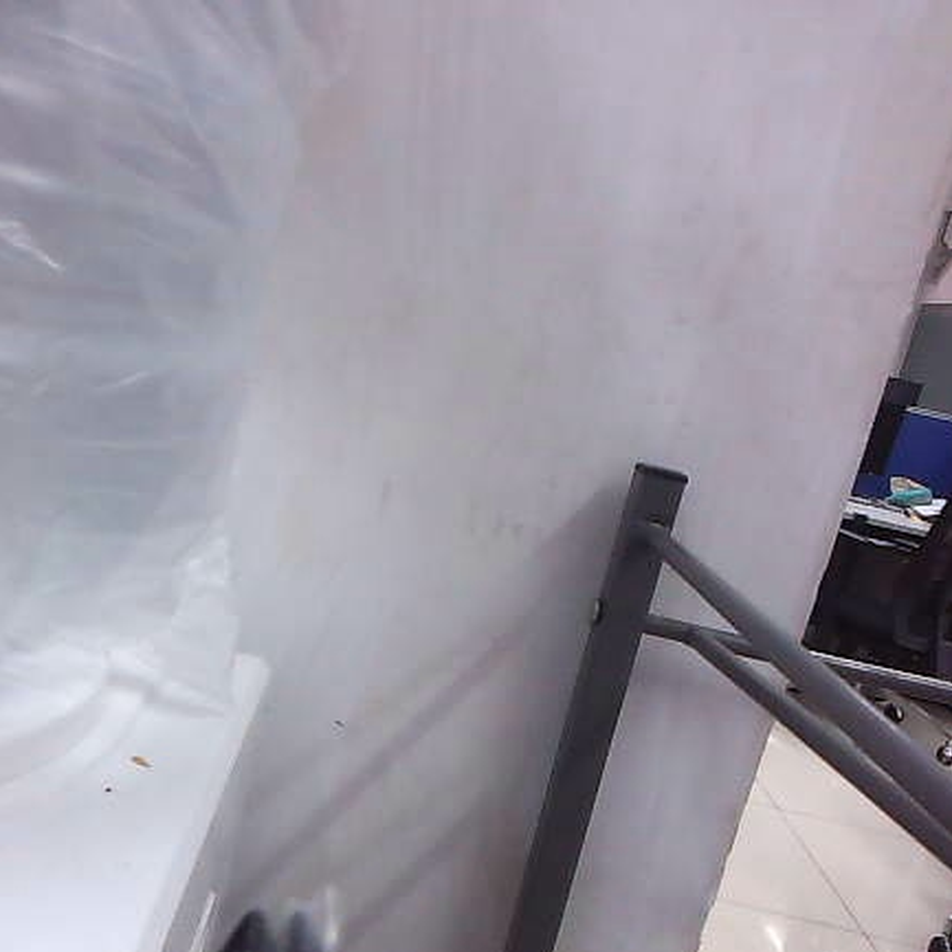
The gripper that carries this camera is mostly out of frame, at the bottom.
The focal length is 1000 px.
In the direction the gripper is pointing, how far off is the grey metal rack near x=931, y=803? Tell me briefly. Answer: About 83 millimeters, forward only.
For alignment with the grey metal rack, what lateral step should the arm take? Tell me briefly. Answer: Around 122 millimeters to the right.
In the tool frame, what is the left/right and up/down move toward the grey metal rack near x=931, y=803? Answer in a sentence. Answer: Go 122 millimeters to the right and 71 millimeters down.
